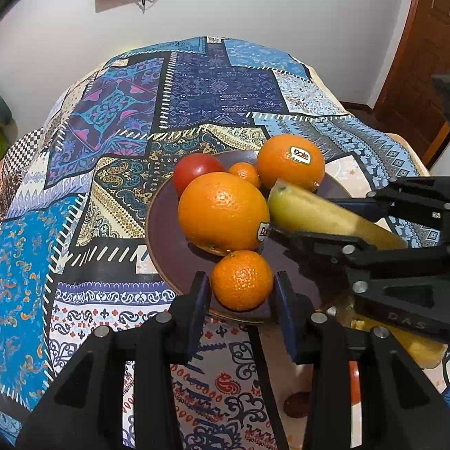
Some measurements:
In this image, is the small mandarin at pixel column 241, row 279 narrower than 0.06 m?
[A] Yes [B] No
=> A
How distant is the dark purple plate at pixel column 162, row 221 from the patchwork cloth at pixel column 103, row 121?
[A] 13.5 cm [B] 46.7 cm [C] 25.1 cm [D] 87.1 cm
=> C
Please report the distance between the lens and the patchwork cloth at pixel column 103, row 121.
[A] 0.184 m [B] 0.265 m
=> B
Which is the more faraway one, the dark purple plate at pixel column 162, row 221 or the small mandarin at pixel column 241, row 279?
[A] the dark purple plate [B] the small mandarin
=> A
